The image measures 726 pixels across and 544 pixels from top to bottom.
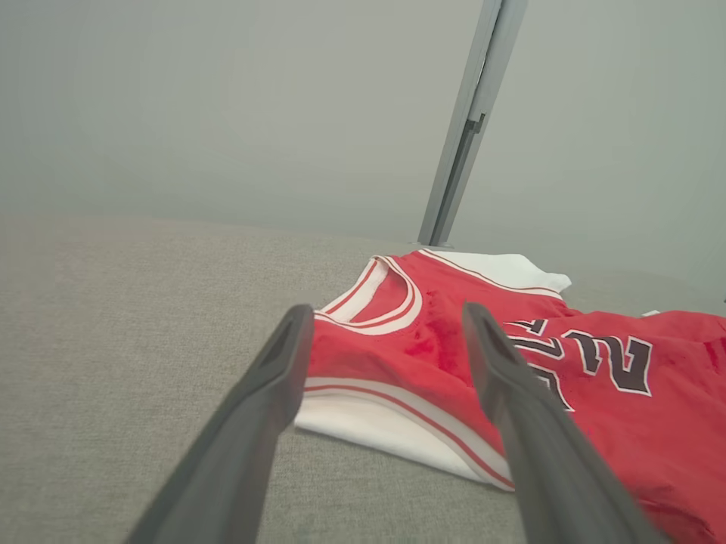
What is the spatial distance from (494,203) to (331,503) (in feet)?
2.22

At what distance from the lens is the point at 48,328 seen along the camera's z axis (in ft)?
0.79

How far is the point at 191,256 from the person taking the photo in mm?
335

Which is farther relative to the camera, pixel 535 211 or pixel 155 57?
pixel 535 211

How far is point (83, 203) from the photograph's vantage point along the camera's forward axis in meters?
0.62

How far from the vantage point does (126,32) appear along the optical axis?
505 mm

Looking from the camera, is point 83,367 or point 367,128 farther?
point 367,128

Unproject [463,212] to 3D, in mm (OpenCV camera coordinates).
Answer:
(204, -120, 748)

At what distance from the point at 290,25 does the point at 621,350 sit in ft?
1.88

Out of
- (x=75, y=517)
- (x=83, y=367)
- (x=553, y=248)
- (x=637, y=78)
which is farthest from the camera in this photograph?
(x=553, y=248)

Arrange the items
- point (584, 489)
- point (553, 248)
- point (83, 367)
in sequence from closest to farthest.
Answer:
point (584, 489) < point (83, 367) < point (553, 248)

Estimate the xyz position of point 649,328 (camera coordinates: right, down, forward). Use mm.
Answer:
(249, 50, 305)

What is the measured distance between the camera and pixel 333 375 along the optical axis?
21.0cm

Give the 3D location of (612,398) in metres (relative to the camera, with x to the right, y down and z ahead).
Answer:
(0.174, 0.089, 0.248)

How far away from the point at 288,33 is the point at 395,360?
1.734ft

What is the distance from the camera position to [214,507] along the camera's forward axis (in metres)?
0.06

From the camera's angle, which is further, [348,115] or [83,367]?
[348,115]

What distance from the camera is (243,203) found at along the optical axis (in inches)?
25.95

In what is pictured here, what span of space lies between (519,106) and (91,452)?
71.9 cm

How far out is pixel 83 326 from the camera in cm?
24.4

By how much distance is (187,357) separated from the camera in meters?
0.23

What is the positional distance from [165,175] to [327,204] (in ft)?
0.86

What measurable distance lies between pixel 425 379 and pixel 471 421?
3.1 centimetres
